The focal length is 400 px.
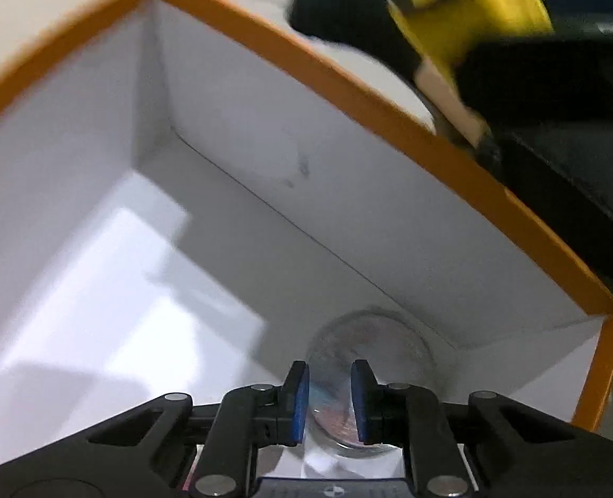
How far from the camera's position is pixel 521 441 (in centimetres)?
6.3

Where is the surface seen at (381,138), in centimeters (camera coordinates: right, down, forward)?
(2.6, -3.9, 13.5)

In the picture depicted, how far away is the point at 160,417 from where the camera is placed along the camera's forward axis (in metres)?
0.080

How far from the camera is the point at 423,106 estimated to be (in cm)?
24.5

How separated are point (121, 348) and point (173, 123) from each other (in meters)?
0.117

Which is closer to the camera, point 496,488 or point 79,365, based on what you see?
point 496,488

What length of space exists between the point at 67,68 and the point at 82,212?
74 mm

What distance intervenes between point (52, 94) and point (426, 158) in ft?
0.453

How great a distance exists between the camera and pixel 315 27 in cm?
25.7

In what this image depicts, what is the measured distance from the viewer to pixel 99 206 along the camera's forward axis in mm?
171

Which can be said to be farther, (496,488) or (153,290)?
(153,290)

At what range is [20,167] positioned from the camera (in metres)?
0.123

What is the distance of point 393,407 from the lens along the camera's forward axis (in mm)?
97

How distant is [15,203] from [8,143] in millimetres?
31

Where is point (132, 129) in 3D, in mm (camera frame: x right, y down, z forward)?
(-86, -60, 177)

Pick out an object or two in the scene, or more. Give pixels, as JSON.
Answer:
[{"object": "round shiny disc", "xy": [373, 346]}, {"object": "orange-rimmed white box", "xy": [383, 103]}]

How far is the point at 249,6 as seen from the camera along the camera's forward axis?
25.3 cm

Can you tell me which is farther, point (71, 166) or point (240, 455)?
point (71, 166)
